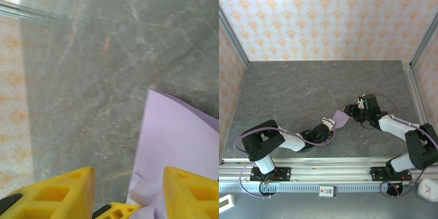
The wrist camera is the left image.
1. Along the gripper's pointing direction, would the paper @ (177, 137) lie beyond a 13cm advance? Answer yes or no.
No
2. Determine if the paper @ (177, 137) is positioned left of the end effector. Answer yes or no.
No
